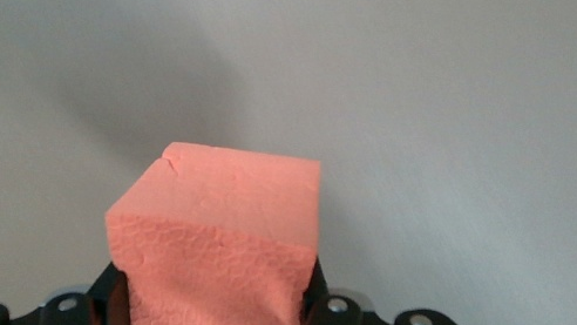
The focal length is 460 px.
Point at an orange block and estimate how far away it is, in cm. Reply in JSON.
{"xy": [214, 230], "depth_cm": 13.0}
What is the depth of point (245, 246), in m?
0.129
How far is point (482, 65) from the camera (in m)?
0.252
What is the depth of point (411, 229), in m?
0.263
